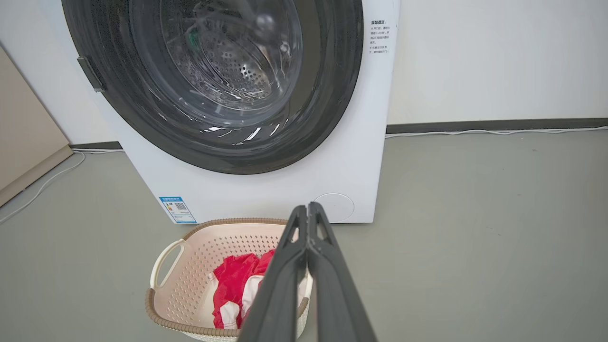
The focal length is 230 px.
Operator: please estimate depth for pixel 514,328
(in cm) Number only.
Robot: 44.3
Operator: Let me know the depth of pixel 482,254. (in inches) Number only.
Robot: 23.0
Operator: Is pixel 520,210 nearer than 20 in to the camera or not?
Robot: nope
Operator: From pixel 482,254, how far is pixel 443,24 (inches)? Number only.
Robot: 33.9
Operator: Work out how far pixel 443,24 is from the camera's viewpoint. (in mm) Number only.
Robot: 881
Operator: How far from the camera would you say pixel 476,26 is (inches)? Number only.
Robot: 34.4
